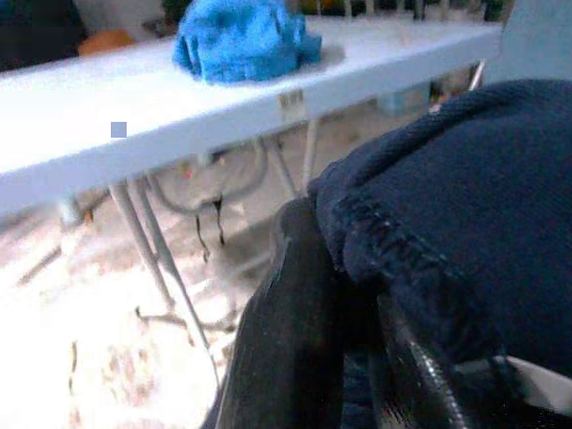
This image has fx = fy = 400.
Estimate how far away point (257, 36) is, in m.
0.462
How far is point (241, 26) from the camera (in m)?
0.483
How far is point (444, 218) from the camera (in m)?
0.061
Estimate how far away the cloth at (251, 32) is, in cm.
51.3
